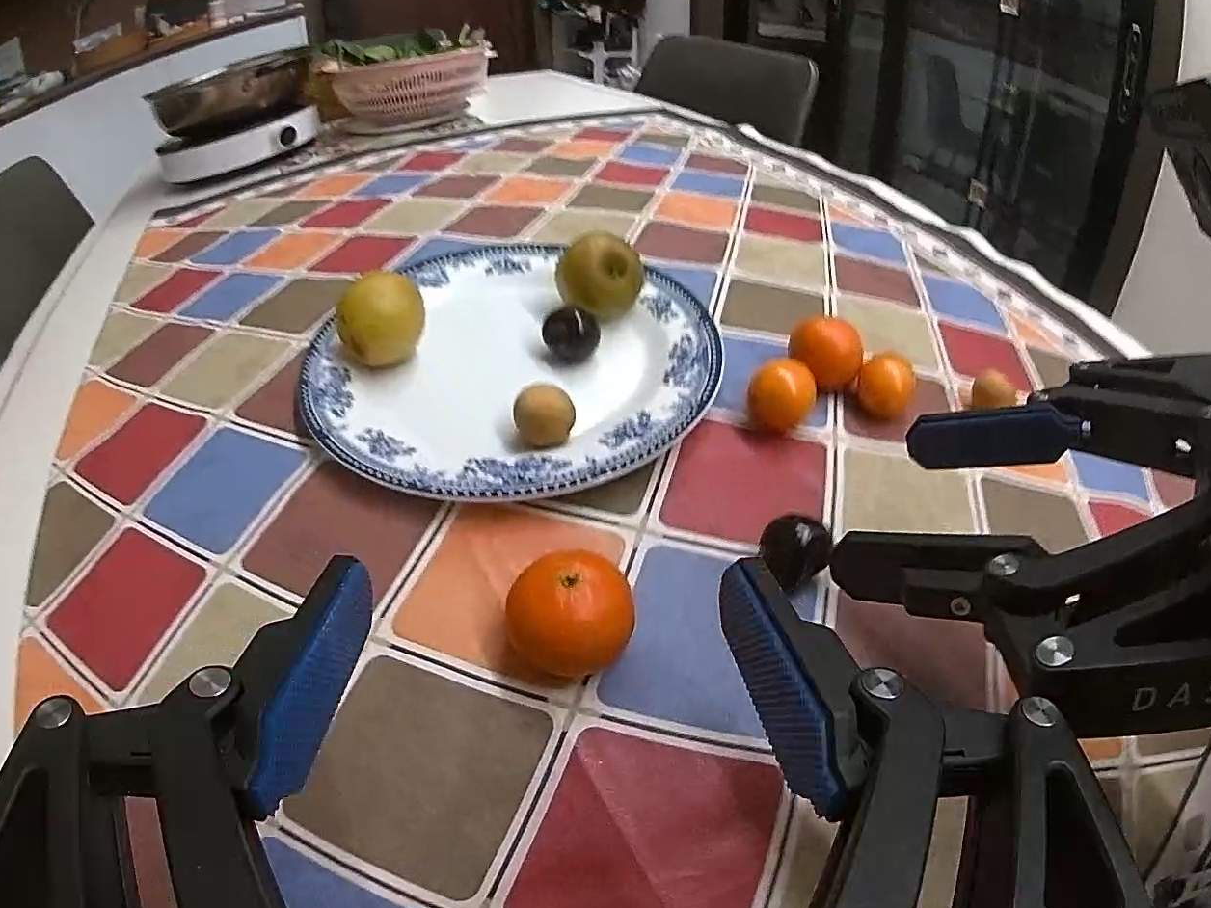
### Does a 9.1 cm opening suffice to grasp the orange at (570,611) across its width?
yes

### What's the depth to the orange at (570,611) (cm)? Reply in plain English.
I'd say 16.4 cm.

